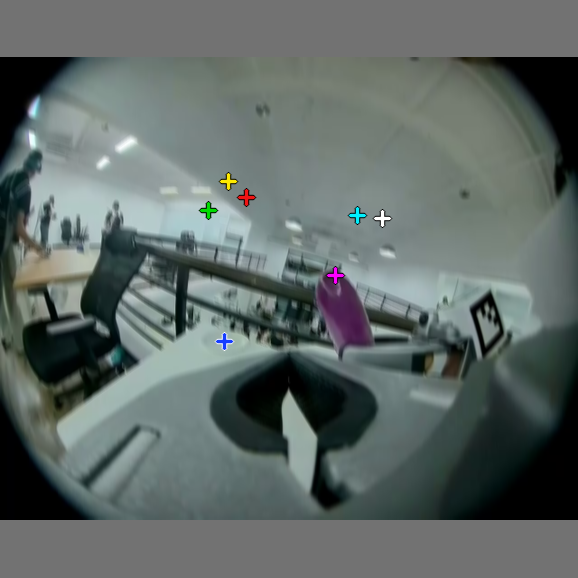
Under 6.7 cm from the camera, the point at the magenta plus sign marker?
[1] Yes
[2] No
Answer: 2
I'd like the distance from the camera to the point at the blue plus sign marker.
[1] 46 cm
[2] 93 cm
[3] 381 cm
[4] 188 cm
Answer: 1
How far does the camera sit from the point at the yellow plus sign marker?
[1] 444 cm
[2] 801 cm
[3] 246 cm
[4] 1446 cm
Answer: 3
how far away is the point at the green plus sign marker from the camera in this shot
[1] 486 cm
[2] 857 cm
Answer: 1
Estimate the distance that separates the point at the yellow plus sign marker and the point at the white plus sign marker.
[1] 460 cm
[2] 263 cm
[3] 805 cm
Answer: 1
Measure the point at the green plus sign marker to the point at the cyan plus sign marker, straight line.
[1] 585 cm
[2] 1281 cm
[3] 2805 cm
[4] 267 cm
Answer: 1
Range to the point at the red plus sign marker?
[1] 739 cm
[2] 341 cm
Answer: 2
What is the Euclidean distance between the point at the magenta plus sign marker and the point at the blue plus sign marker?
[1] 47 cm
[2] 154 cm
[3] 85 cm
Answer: 1
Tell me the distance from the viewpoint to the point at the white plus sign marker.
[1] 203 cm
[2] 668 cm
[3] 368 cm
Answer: 3
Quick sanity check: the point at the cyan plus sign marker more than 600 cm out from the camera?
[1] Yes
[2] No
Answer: 2
